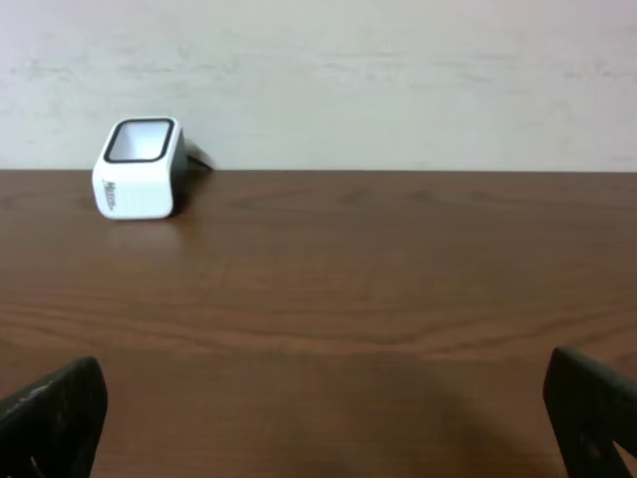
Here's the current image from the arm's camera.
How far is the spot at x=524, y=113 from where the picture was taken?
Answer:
About 557 millimeters from the camera.
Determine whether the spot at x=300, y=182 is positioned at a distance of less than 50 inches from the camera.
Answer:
Yes.
